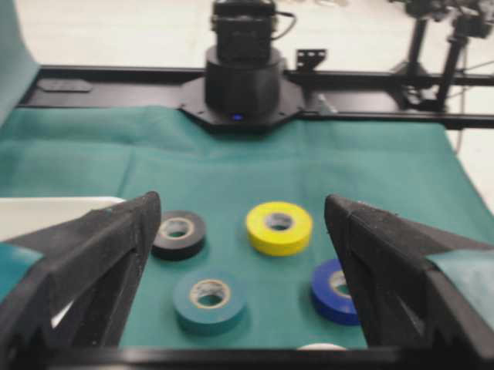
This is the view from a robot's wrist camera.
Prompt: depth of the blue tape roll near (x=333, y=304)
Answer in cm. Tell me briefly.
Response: Maybe 47.7 centimetres.

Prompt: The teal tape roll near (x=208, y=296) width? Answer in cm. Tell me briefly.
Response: Looks like 6.9 centimetres.

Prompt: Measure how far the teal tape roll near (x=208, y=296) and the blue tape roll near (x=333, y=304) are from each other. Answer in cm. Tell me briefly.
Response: My estimate is 12.6 centimetres.

